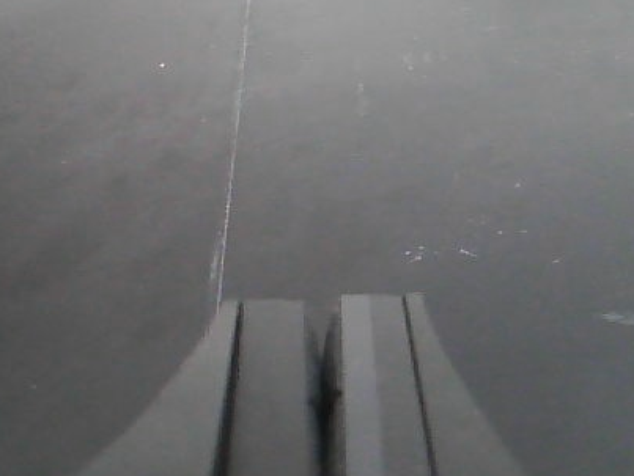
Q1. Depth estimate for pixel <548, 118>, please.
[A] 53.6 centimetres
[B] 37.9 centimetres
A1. B

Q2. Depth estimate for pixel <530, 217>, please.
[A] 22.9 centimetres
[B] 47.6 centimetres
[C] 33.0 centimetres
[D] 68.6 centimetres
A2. C

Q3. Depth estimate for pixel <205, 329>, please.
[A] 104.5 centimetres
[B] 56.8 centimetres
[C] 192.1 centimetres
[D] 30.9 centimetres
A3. D

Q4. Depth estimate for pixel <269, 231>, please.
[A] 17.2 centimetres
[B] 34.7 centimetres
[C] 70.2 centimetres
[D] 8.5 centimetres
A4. B

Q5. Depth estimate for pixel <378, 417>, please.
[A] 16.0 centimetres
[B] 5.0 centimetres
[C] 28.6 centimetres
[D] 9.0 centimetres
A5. D

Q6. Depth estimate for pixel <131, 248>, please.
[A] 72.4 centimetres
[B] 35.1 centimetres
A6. B

